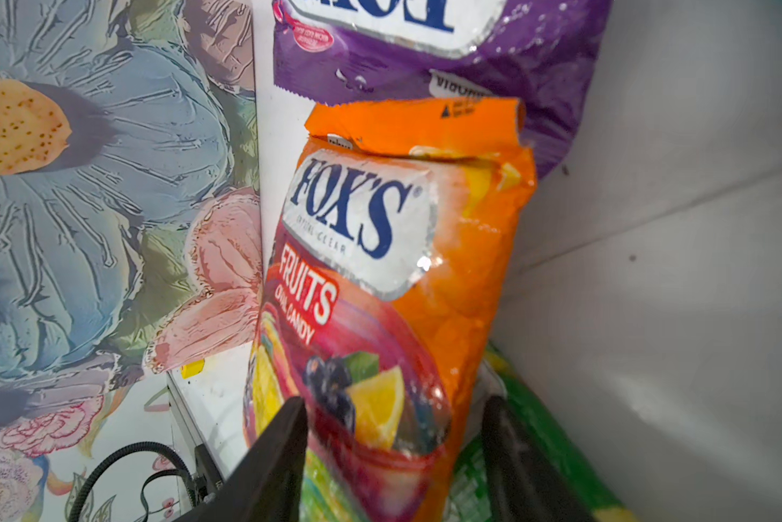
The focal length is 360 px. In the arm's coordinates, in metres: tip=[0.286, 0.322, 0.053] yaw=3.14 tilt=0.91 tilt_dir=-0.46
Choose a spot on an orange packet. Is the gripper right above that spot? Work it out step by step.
Orange packet: pixel (413, 184)
Where the gripper would land: (387, 416)
Gap right in the image: about 0.006 m
Gap up in the image: about 0.057 m
Image right, in the arm's axes = (cos(yaw), sin(yaw)) = (cos(3.14), sin(3.14)) = (-1.000, 0.002)
Image up, in the arm's axes = (-sin(yaw), cos(yaw)) = (-0.002, -1.000)
Move = gap right * image right + gap up * image up = 0.006 * (-1.000, 0.002) + 0.057 * (-0.002, -1.000) = (-0.006, -0.057) m
New position = tip + move = (0.286, 0.322) + (-0.006, -0.057) = (0.280, 0.265) m
Distance to move = sqrt((-0.006)^2 + (-0.057)^2) = 0.057 m
Lined up (within 0.02 m)? 0.057 >= 0.02, so no
